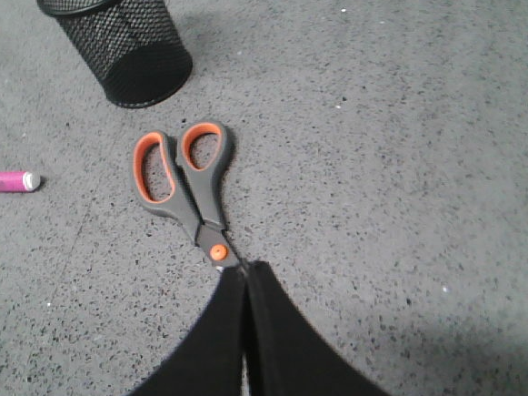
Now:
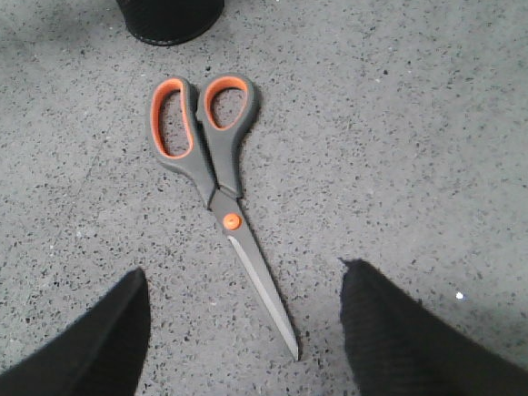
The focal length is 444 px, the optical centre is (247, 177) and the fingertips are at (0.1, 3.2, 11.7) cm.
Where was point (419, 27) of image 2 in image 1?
[368, 57]
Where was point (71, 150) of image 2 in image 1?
[62, 212]
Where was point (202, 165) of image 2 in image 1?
[185, 204]
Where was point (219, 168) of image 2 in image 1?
[202, 205]
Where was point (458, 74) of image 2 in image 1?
[409, 90]
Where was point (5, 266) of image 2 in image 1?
[5, 330]
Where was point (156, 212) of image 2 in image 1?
[147, 256]
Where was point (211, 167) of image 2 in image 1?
[194, 205]
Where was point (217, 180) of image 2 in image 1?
[201, 216]
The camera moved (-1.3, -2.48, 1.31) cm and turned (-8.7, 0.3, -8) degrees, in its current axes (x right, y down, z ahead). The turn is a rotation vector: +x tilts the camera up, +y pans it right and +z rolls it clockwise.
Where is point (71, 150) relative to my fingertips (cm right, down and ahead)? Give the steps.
Same point in image 1: (62, 212)
Lens distortion: small
With the camera's turn undone = (62, 212) rotated by (8.7, -0.3, 8) degrees = (60, 118)
Disparity in y = 118 − 150 = -32 px
Pixels from centre = 118 − 177 = -59 px
Depth = (focal length × move down − pixels from centre × move ahead) / disparity = (444 × (-2.48) − (-59) × 1.31) / (-32) = (-1101.12 − (-77.29)) / (-32) = -1023.83 / (-32) = 32.0 cm
Right of the camera = (x − centre x) × depth / focal length = (71 − 247) × 32.0 / 444 = -12.7 cm
Down from the camera = (y − centre y) × depth / focal length = (150 − 177) × 32.0 / 444 = -1.9 cm
Offset = (right, down, depth) − fingertips = (-12.7, -1.9, 32.0) − (0.1, 3.2, 11.7) = (-12.8, -5.1, 20.3) cm
Between the fingers? no
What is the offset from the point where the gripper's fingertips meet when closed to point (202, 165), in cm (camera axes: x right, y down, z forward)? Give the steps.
Same point in image 1: (185, 204)
Lens distortion: small
With the camera's turn undone = (185, 204) rotated by (8.7, -0.3, 8) degrees = (184, 128)
Disparity in y = 128 − 165 = -37 px
Pixels from centre = 128 − 177 = -49 px
Depth = (focal length × move down − pixels from centre × move ahead) / disparity = (444 × (-2.48) − (-49) × 1.31) / (-37) = (-1101.12 − (-64.19)) / (-37) = -1036.93 / (-37) = 28.0 cm
Right of the camera = (x − centre x) × depth / focal length = (202 − 247) × 28.0 / 444 = -2.8 cm
Down from the camera = (y − centre y) × depth / focal length = (165 − 177) × 28.0 / 444 = -0.8 cm
Offset = (right, down, depth) − fingertips = (-2.8, -0.8, 28.0) − (0.1, 3.2, 11.7) = (-2.9, -4.0, 16.3) cm
Between the fingers? no
